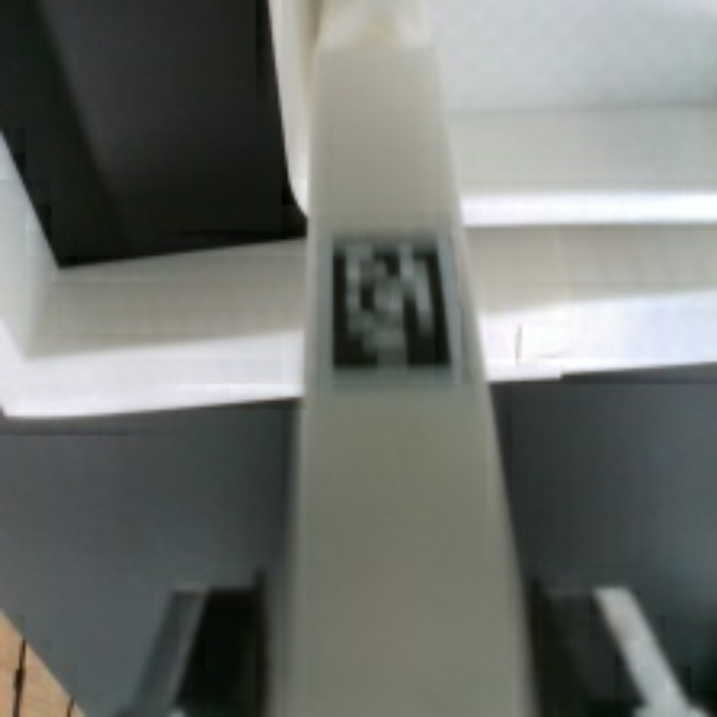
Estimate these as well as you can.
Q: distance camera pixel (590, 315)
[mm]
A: 174 mm
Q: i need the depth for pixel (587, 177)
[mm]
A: 178 mm
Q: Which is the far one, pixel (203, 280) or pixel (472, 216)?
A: pixel (203, 280)
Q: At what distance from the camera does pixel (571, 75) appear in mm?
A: 166 mm
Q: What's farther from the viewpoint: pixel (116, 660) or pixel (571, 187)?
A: pixel (116, 660)
